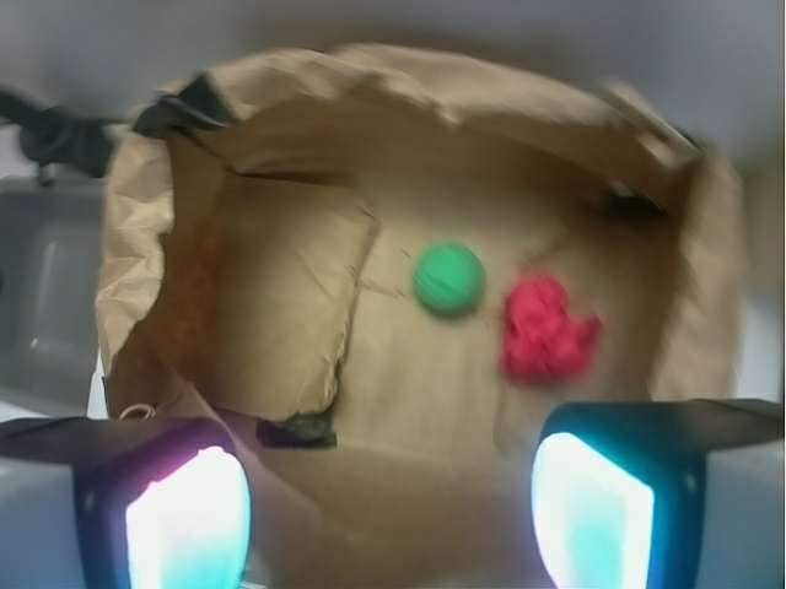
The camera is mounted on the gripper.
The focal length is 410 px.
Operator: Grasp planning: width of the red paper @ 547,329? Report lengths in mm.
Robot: About 47 mm
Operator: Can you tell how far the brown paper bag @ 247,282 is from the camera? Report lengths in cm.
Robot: About 27.1 cm
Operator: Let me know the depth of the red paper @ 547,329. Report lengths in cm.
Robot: About 20.4 cm
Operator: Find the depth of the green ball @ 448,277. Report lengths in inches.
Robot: About 8.9 in
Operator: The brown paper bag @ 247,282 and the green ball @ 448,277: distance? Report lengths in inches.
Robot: About 5.3 in
